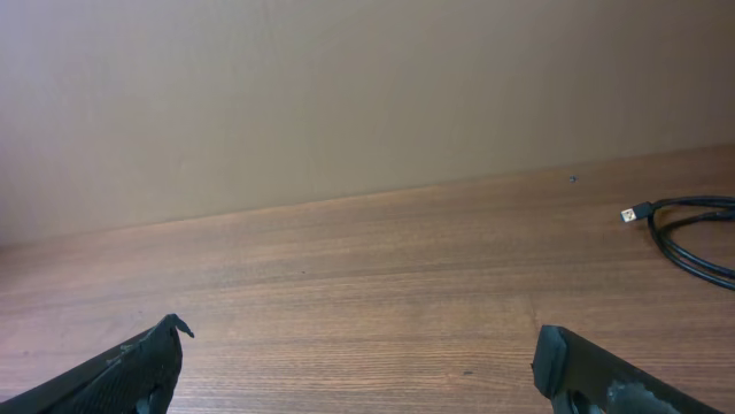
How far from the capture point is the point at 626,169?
525 mm

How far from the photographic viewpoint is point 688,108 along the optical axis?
1.690 ft

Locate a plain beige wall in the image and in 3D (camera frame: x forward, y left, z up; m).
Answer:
(343, 93), at (0.578, 0.031, 0.174)

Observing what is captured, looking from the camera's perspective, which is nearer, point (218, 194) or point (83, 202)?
point (218, 194)

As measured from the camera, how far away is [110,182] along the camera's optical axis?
2.346 feet

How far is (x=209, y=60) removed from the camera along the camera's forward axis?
1.915ft

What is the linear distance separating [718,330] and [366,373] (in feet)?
0.891

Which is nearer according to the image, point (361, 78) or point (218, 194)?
point (361, 78)

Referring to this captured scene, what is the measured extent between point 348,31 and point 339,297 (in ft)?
1.228

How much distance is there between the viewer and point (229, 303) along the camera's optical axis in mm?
447

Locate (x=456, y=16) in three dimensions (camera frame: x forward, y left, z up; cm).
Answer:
(50.9, -12.8, 26.0)

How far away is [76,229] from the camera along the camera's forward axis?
0.781 m

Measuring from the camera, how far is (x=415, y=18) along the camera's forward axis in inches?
20.37

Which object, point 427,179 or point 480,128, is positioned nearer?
point 480,128

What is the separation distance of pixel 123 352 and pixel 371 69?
1.770ft

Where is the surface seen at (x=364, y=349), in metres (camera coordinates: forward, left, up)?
(0.338, -0.001, -0.129)

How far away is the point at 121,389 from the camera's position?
72 mm
